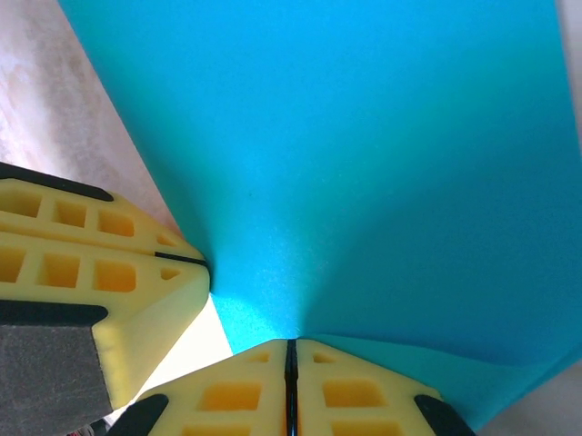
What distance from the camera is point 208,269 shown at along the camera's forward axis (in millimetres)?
112

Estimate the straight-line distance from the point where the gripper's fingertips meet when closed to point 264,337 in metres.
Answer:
0.015

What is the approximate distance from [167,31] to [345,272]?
7.1cm

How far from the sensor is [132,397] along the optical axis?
92 mm

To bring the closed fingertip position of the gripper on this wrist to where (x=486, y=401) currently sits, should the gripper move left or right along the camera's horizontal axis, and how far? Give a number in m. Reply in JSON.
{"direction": "right", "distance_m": 0.034}

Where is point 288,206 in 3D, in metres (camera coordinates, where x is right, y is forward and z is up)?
(-0.001, 0.081, 0.003)

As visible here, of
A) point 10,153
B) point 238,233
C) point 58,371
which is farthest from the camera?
point 10,153

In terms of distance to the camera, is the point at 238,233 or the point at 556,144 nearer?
the point at 556,144

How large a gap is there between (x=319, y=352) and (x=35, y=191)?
0.085 metres

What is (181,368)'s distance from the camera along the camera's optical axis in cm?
15.6

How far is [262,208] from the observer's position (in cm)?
8.7

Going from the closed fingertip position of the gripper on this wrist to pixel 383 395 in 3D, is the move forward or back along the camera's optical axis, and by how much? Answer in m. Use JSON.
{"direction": "back", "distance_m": 0.029}

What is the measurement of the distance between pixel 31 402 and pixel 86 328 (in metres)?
0.025

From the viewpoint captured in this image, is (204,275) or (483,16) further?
(204,275)

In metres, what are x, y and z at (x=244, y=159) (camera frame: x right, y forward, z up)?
(-0.011, 0.085, 0.015)

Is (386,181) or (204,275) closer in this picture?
(386,181)

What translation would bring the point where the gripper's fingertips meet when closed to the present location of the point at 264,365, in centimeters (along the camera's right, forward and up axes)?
(-0.6, -1.9, 0.5)

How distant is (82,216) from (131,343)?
0.137ft

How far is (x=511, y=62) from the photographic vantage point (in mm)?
47

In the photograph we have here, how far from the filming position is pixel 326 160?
0.230 feet

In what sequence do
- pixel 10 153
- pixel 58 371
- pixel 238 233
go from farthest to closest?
pixel 10 153 → pixel 238 233 → pixel 58 371

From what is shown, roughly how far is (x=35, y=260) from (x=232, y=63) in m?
0.061

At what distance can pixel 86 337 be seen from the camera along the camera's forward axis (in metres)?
0.073

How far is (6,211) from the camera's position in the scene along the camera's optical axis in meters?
0.091

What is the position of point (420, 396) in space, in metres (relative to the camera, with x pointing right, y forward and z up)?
(0.023, 0.063, -0.031)

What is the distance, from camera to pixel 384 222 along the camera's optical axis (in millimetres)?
66
